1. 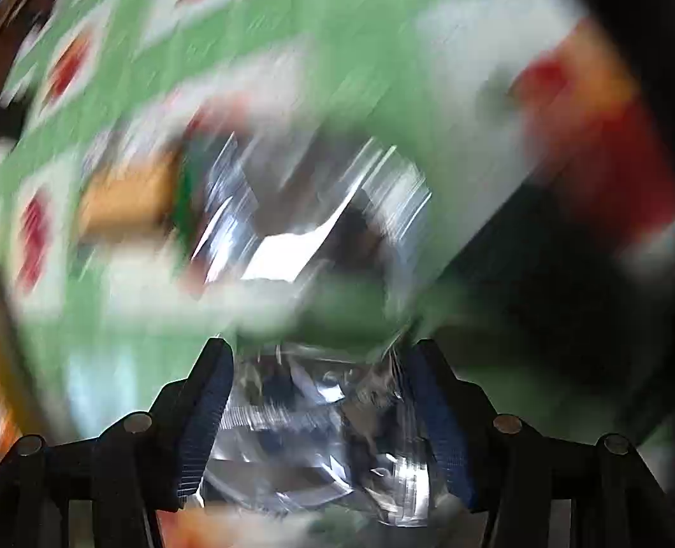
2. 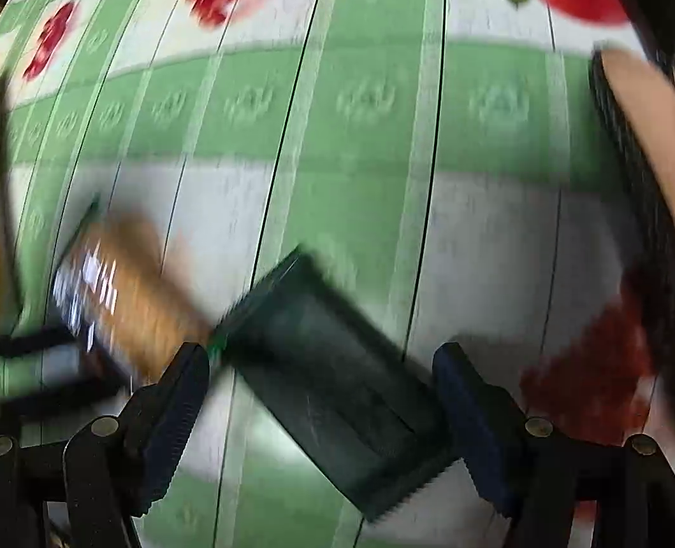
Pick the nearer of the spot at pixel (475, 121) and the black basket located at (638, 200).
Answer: the black basket located at (638, 200)
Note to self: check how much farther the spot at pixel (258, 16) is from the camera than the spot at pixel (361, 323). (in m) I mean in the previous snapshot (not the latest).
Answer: 0.037 meters
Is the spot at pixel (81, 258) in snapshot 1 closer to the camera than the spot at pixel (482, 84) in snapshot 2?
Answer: no
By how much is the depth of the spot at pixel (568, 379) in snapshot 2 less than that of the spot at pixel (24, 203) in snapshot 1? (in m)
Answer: 0.180 meters
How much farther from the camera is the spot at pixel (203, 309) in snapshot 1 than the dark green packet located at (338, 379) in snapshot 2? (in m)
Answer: 0.058 meters
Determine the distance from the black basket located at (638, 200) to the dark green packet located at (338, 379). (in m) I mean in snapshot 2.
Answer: 0.103 meters
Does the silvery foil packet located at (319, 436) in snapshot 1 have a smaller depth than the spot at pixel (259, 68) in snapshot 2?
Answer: yes
